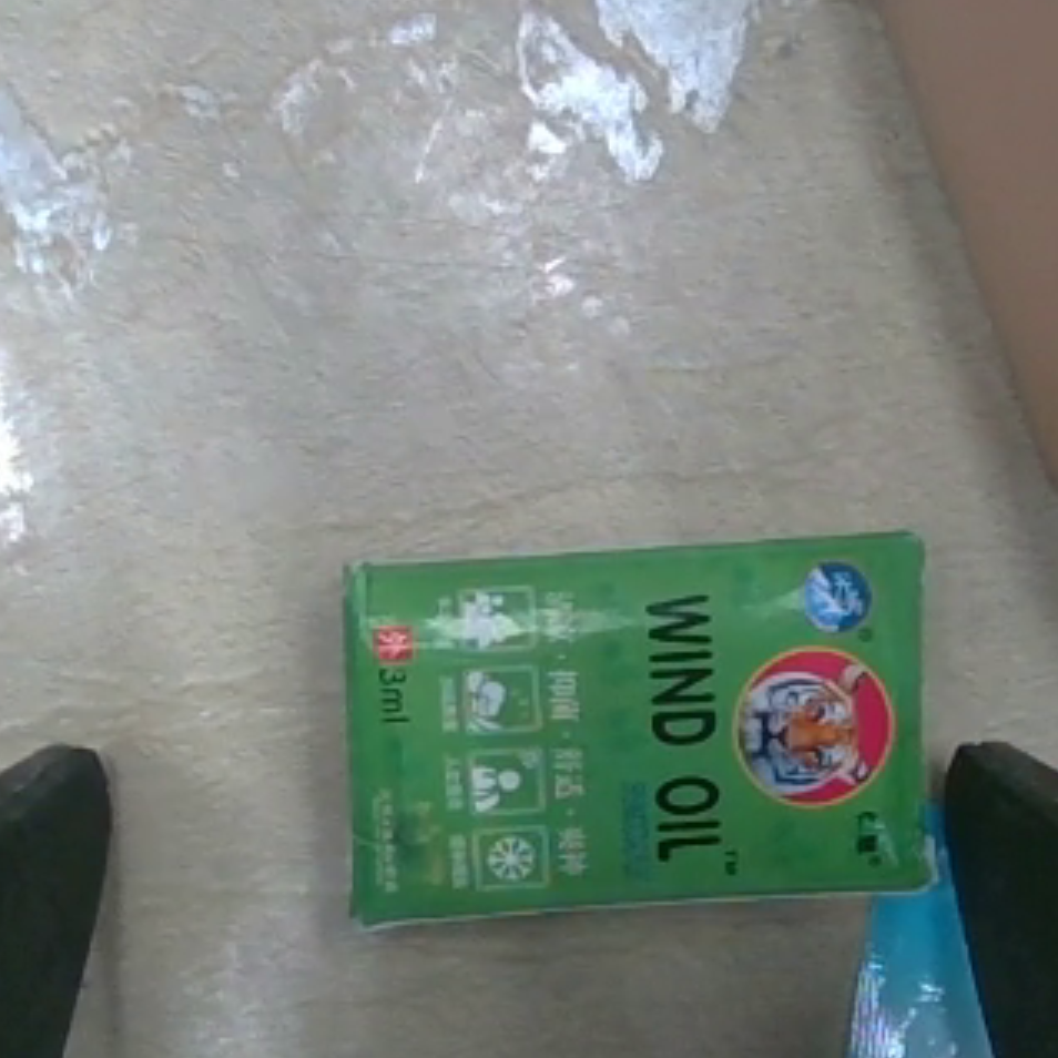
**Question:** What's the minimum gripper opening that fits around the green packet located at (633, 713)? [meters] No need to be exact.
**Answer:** about 0.03 m

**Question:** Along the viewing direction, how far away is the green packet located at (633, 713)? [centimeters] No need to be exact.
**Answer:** about 14 cm

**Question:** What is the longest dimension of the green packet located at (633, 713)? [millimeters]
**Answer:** about 53 mm

